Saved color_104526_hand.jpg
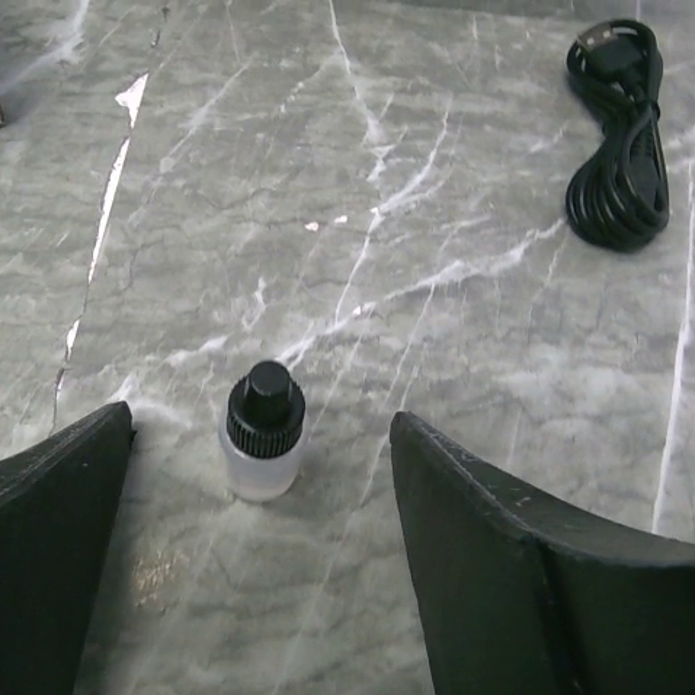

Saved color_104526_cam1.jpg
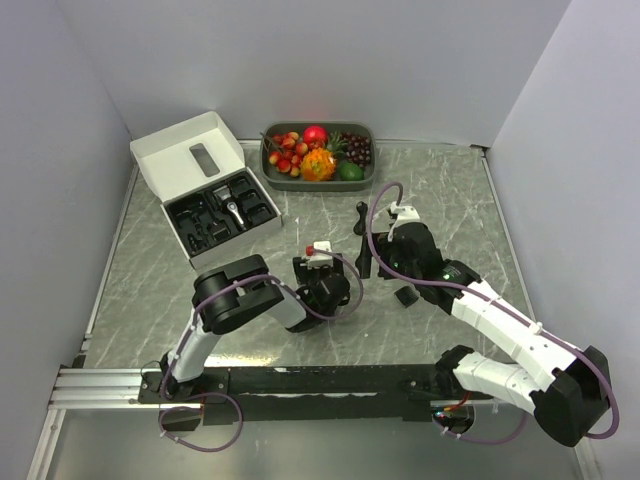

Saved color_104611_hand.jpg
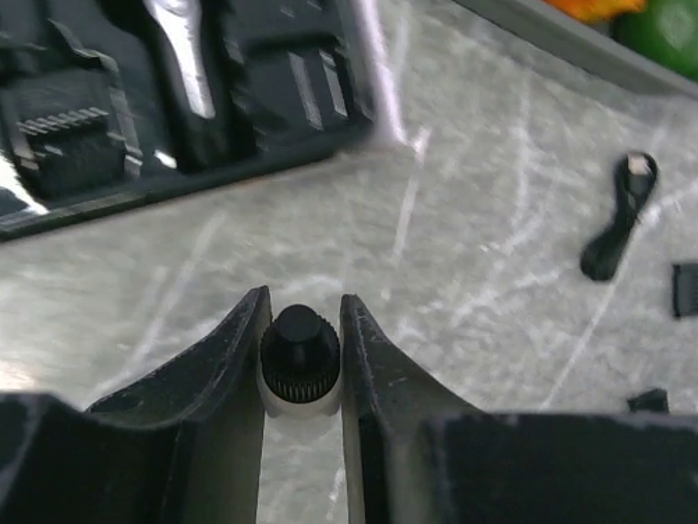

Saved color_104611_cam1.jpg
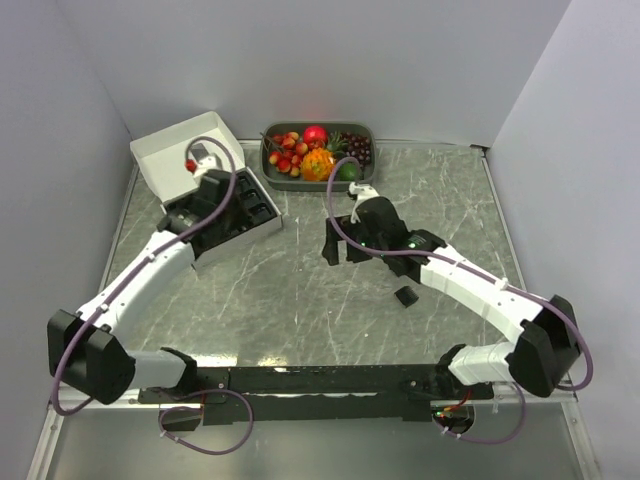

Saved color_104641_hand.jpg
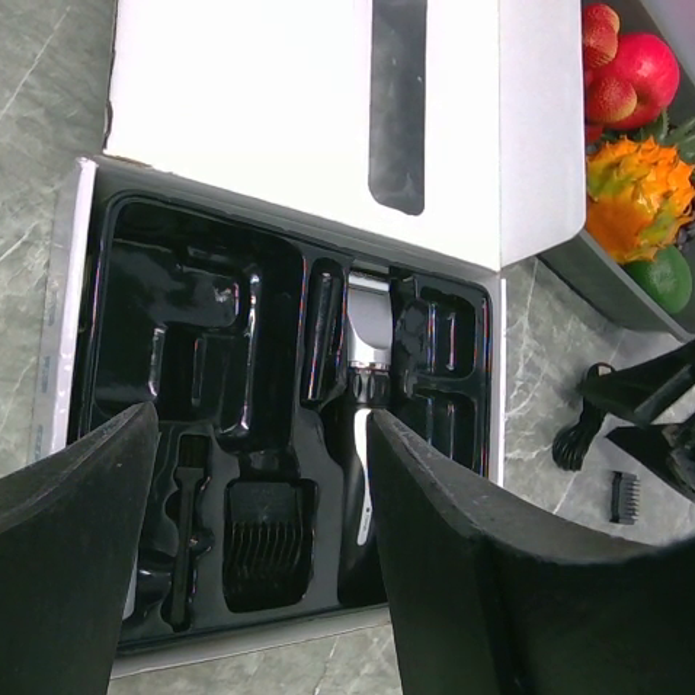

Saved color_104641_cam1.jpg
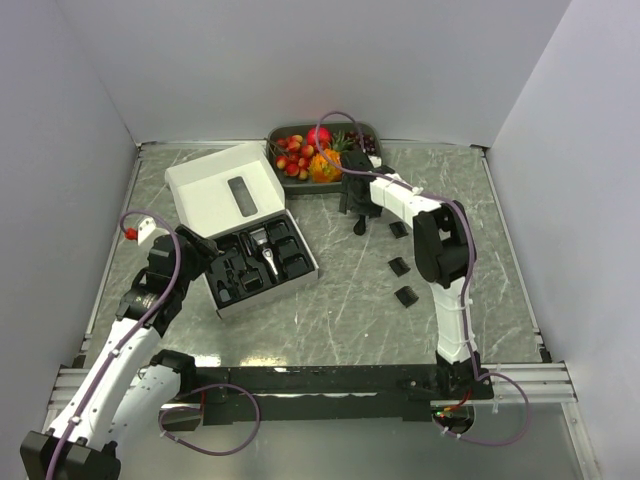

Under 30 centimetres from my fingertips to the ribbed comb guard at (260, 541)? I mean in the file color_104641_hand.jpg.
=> Yep
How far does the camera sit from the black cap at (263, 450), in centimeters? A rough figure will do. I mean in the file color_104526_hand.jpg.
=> Approx. 12 centimetres
